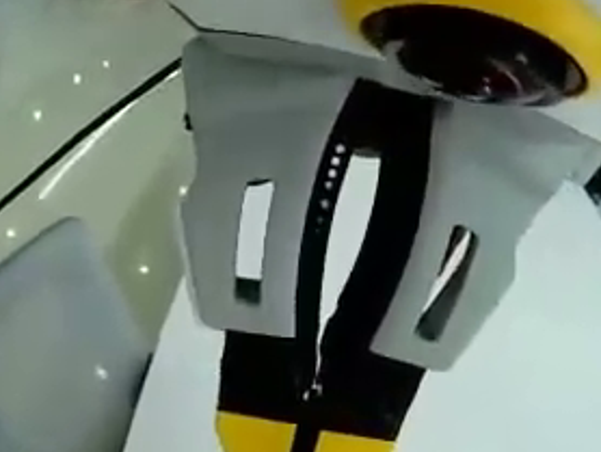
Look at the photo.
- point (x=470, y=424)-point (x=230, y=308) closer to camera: Point (x=230, y=308).
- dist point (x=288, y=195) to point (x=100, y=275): 12.1 inches.
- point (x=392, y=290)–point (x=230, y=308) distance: 1.4 inches.
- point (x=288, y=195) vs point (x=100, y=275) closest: Point (x=288, y=195).
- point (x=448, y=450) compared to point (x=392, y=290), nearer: Point (x=392, y=290).
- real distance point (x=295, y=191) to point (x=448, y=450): 17.3 inches.
